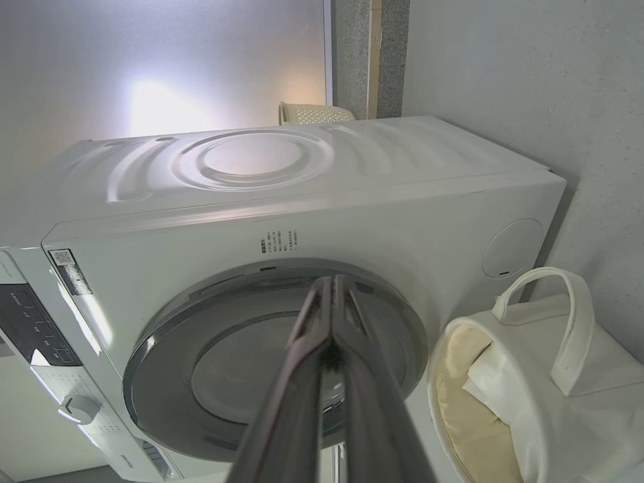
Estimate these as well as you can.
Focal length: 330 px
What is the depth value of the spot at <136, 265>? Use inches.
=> ~16.1 in
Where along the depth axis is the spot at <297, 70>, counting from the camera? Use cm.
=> ~123.0 cm
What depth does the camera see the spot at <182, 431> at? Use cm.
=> ~56.3 cm
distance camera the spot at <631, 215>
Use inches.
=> ~16.0 in
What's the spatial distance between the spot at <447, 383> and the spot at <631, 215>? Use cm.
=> ~41.1 cm
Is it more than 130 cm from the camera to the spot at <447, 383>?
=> no
